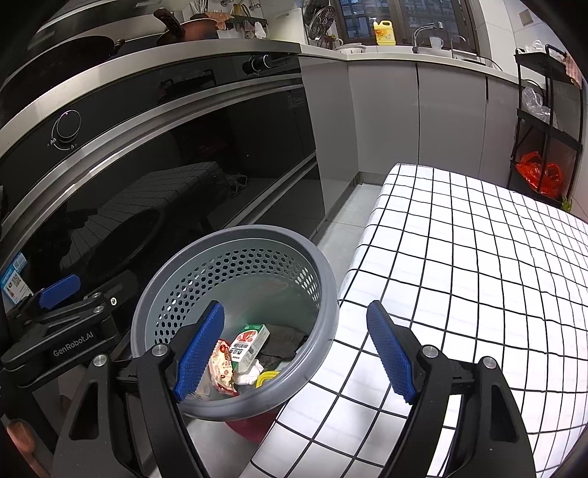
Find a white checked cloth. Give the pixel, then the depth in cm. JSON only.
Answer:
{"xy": [477, 276], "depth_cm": 21.4}

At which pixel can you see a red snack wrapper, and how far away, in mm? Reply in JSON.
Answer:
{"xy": [222, 367], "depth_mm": 342}

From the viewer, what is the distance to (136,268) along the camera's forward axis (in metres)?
0.32

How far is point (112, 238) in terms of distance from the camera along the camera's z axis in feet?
0.90

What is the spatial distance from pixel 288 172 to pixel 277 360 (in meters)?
0.51

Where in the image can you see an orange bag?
[536, 172]

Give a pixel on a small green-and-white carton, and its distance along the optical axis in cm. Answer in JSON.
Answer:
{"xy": [248, 345], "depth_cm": 38.9}

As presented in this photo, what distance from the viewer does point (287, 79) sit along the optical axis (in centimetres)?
52.7

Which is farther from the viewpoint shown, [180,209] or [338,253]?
[338,253]

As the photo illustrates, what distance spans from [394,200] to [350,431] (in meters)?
0.35

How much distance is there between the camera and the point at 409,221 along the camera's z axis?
31.3 cm

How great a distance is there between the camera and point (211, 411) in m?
0.15

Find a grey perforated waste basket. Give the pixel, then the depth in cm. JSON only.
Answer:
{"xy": [235, 232], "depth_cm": 33.8}

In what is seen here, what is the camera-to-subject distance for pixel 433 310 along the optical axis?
0.20 metres

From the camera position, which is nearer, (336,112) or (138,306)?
(138,306)

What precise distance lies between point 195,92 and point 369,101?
95.7 cm

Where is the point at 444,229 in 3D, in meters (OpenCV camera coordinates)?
(0.224, -0.033, 0.286)

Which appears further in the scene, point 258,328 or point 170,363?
point 258,328

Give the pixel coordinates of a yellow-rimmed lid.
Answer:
(266, 377)

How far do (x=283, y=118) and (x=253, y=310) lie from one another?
0.51m

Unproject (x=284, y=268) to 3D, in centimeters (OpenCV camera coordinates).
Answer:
(-1.7, 2.7, 34.9)

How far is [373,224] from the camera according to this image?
0.33 meters

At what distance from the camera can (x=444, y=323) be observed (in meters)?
0.19
